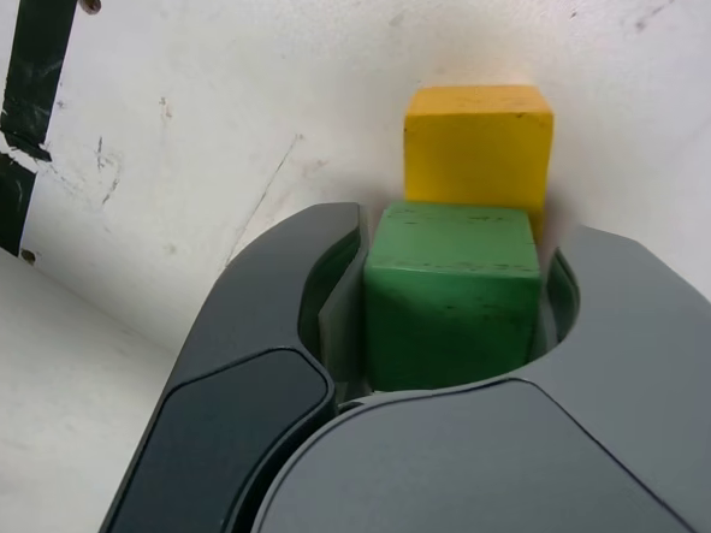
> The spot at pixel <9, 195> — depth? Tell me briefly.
From where the picture was taken, the spot at pixel <9, 195> is about 21.7 cm away.
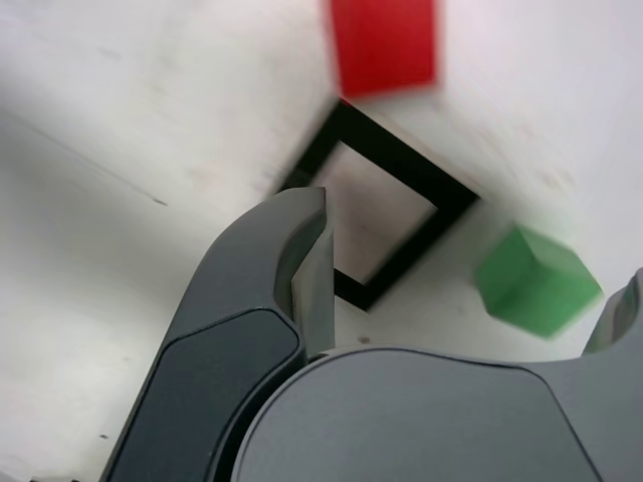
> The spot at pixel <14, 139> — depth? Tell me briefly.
From where the picture was taken, the spot at pixel <14, 139> is about 21.7 cm away.
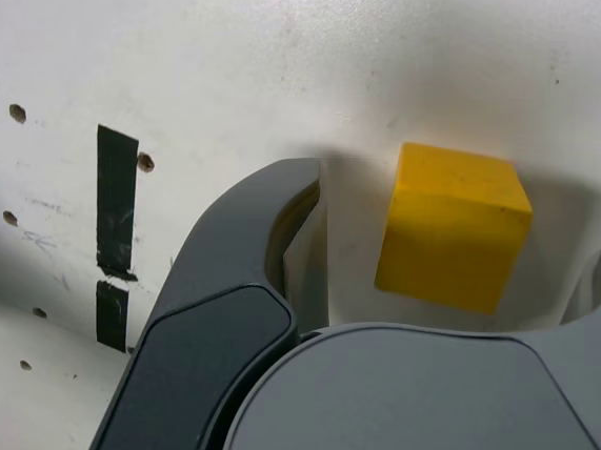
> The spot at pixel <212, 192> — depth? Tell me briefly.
From where the picture was taken, the spot at pixel <212, 192> is about 18.4 cm away.
